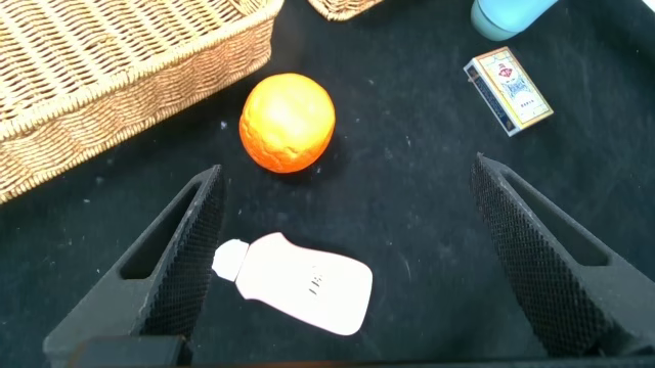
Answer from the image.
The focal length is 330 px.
The width of the orange is 2.6 inches.
